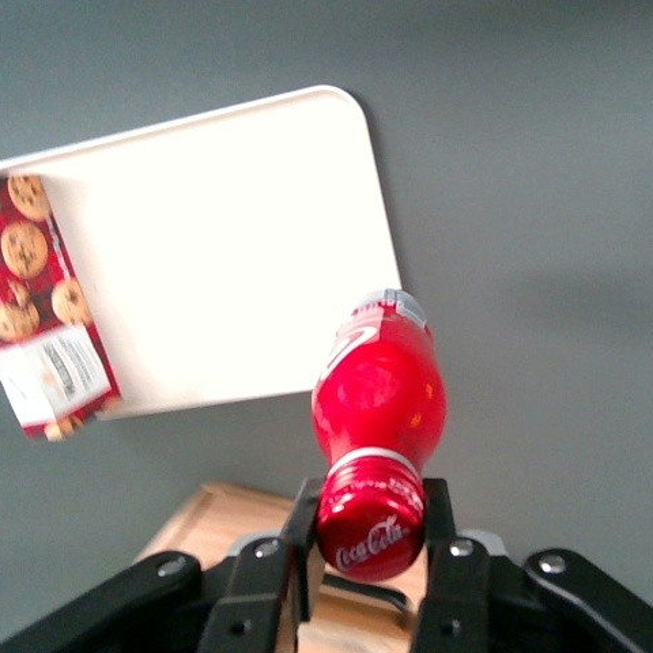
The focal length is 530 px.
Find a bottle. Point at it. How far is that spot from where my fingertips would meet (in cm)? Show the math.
Where the fingertips would meet: at (369, 507), depth ~ 15.5 cm
Bottle: at (378, 402), depth ~ 16.8 cm
Forward = object depth - fingertip depth = 16.8 - 15.5 = 1.3 cm
Right of the fingertips ~ 0.2 cm
Down from the fingertips ~ -2.9 cm
Distance = sqrt(forward**2 + right**2 + down**2) = sqrt(1.3**2 + 0.2**2 + (-2.9)**2) = 3.2 cm
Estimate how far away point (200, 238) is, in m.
0.47
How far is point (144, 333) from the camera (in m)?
0.51
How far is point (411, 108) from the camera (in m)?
0.42
